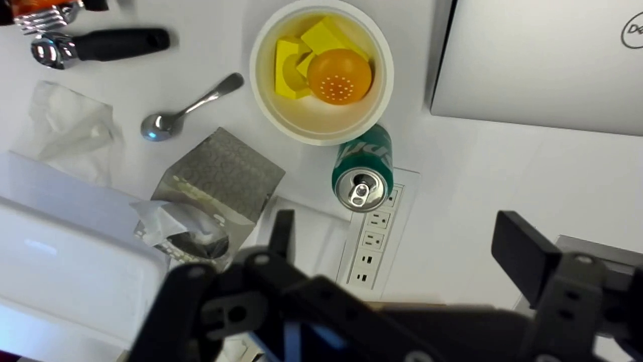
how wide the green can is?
6.1 centimeters.
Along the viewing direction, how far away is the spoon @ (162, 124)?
49.1 centimeters.
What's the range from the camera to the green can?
35.9 centimeters.
